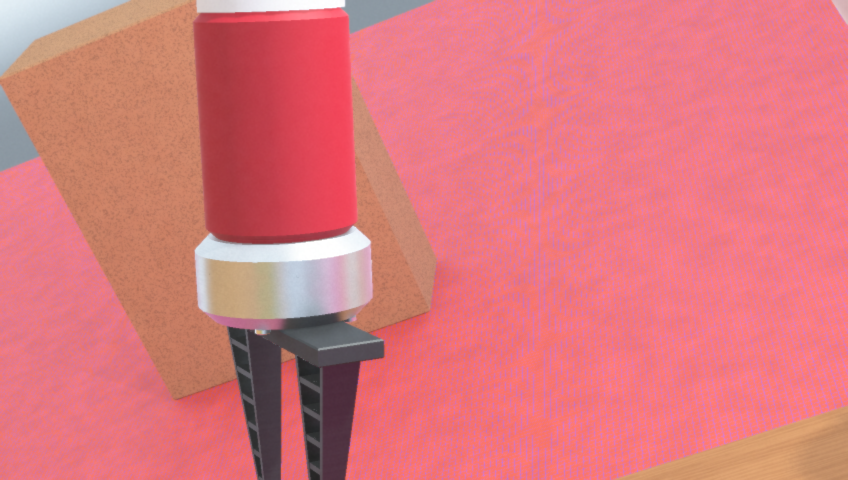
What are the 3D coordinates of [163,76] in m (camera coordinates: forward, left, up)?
(3.017, 0.483, 0.303)

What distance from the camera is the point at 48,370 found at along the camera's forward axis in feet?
12.350

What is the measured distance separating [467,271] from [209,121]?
109.70 inches

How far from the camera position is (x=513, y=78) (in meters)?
4.277

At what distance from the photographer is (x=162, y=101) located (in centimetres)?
303.8

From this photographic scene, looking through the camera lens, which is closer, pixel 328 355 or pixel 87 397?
pixel 328 355

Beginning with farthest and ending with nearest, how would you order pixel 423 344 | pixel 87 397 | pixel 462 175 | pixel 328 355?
pixel 462 175
pixel 87 397
pixel 423 344
pixel 328 355

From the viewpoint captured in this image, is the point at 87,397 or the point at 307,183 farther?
the point at 87,397

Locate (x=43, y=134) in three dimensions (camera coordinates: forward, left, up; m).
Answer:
(3.082, 0.721, 0.200)

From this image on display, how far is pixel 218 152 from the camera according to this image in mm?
507

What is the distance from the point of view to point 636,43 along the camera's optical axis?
13.519ft

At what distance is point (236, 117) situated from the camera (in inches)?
19.72

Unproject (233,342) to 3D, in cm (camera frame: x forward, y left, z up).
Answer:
(56.9, 6.7, -3.6)

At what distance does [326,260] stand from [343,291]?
0.012m

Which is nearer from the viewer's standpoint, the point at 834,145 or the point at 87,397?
the point at 834,145

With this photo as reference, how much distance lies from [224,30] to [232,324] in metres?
0.092

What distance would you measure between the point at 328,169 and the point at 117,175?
2659 mm

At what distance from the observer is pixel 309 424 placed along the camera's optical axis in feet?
1.699

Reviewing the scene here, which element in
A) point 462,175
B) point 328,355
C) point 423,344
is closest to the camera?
point 328,355

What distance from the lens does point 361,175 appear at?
307.4cm

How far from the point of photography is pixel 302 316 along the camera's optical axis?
50.7cm

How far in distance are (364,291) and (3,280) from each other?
13.710 ft

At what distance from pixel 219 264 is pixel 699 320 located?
89.55 inches
